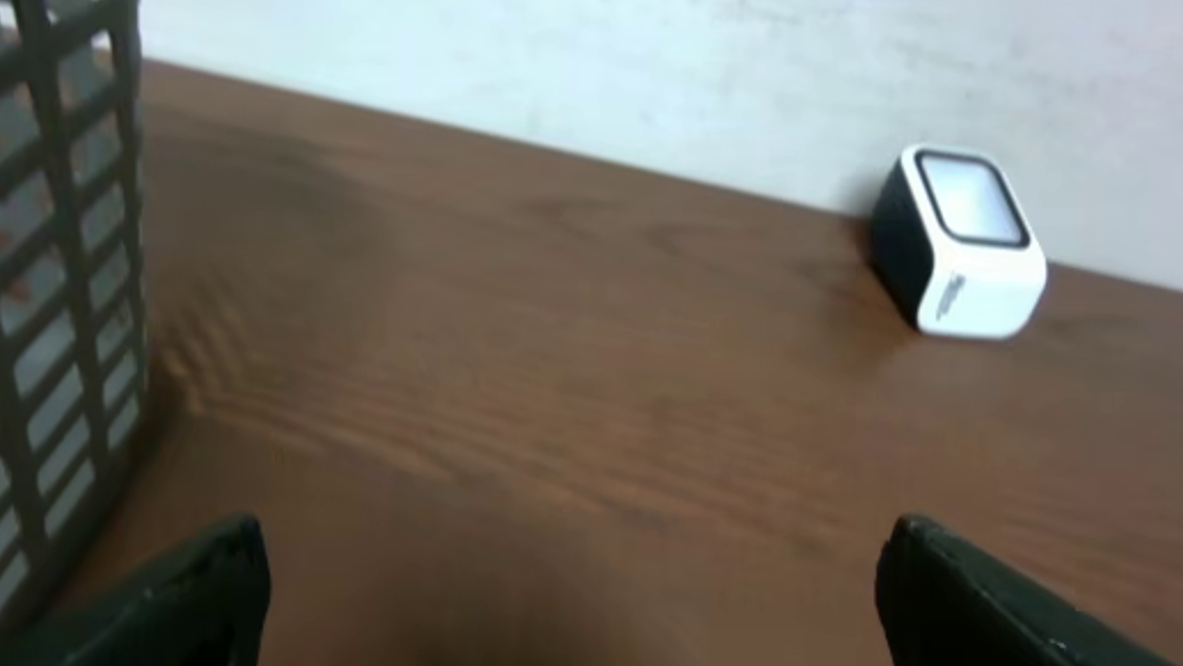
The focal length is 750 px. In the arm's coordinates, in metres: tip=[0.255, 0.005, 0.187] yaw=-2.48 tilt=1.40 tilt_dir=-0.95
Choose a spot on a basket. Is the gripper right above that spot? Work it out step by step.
Basket: pixel (1, 426)
Where the gripper would land: below the image
Error right in the image ≈ -0.132 m
Error up in the image ≈ 0.076 m
Image right, in the arm's axes = (cos(yaw), sin(yaw)) = (cos(-2.48), sin(-2.48)) = (-0.789, -0.614)
Image up, in the arm's axes = (-sin(yaw), cos(yaw)) = (0.614, -0.789)
Move = error right * image right + error up * image up = -0.132 * (-0.789, -0.614) + 0.076 * (0.614, -0.789) = (0.151, 0.021) m
Goal = tip + move = (0.255, 0.005) + (0.151, 0.021) = (0.406, 0.026) m
Distance to move = sqrt(0.151^2 + 0.021^2) = 0.152 m
Lined up (within 0.02 m)? 0.152 >= 0.02, so no
